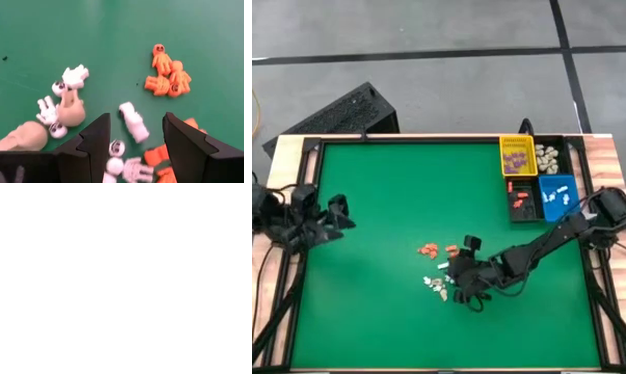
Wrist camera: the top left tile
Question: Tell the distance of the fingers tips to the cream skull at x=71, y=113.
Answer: 5.3 centimetres

